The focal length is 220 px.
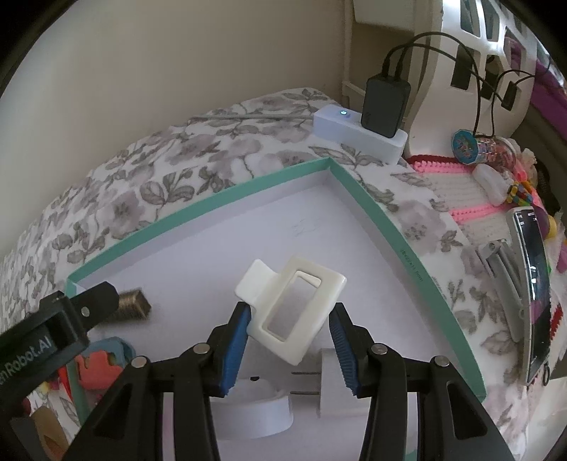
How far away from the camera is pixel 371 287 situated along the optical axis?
149 millimetres

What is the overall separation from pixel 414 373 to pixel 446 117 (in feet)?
1.016

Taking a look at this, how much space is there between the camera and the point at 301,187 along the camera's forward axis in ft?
0.630

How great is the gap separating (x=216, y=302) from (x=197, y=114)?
384 millimetres

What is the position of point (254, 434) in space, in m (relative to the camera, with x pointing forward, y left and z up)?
(0.072, 0.015, -0.083)

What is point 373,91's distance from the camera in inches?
6.46

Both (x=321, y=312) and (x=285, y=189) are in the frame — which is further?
(x=285, y=189)

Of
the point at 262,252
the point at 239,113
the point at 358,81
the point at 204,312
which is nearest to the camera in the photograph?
the point at 204,312

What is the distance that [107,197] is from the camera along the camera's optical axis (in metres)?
0.230

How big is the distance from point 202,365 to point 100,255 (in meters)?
0.163

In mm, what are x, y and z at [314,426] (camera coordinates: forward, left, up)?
(104, -17, -111)

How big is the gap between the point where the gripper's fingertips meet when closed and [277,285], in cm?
2.3

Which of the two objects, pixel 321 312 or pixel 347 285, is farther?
pixel 347 285

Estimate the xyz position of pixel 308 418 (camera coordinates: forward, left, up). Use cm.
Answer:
(10.7, -1.3, -10.6)

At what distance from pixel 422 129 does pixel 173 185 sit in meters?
0.314

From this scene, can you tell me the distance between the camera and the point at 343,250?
165mm

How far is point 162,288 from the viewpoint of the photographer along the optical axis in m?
0.156

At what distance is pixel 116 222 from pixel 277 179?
0.201m

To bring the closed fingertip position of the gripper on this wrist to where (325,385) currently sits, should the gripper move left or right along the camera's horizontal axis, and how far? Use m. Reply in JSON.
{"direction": "right", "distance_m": 0.018}

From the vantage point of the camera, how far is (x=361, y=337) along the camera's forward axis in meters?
0.083

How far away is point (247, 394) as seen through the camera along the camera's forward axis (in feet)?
0.340

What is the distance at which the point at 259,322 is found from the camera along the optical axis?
4.14 inches

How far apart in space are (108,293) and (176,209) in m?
0.129

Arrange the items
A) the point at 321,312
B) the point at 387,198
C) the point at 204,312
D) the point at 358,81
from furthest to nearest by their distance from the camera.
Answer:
the point at 358,81, the point at 387,198, the point at 204,312, the point at 321,312

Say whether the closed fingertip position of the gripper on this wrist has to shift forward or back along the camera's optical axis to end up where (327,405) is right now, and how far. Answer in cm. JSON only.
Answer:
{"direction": "back", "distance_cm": 4.0}

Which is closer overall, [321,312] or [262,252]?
[321,312]

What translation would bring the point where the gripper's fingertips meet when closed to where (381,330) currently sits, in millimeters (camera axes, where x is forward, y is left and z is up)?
(4, -63, -18)
